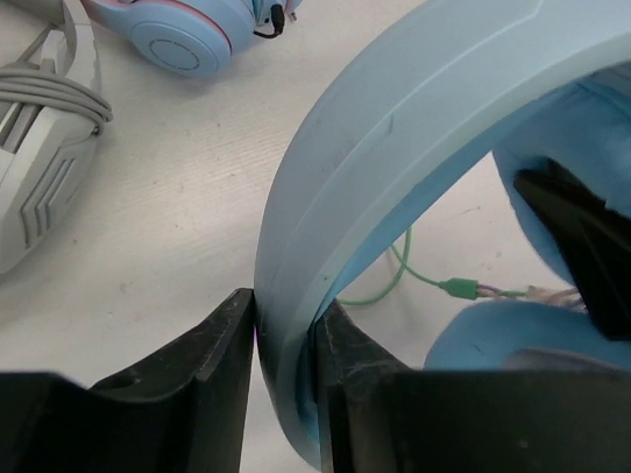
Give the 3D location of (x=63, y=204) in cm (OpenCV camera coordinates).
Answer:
(-14.4, -1.8, 25.4)

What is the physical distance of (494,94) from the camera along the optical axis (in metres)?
0.09

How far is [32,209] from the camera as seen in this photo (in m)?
0.23

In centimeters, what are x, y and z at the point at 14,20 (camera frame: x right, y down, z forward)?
(-20.0, -14.4, 29.7)

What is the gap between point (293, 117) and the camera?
1.211ft

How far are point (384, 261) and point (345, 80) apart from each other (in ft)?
0.95

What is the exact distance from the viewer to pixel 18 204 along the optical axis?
0.22 m

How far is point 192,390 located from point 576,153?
150 millimetres

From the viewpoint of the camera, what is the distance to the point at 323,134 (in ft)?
0.37

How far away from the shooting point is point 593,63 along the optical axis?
3.59 inches

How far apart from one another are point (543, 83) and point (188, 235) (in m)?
0.28

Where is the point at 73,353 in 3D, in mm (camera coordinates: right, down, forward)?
(-165, 80, 303)

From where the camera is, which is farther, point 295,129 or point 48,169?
point 295,129

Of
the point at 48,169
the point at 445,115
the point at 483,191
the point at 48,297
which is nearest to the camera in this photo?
the point at 445,115

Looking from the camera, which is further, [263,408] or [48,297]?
[263,408]

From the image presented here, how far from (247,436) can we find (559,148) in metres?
0.29

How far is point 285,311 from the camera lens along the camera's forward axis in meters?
0.11

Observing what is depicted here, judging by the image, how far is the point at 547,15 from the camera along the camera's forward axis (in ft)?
0.31

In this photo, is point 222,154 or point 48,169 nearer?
point 48,169

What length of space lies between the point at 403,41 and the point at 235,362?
85mm

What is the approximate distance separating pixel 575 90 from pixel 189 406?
0.515 ft

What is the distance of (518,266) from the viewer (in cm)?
44.4

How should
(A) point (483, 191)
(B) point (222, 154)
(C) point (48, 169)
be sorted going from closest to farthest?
(C) point (48, 169) < (B) point (222, 154) < (A) point (483, 191)
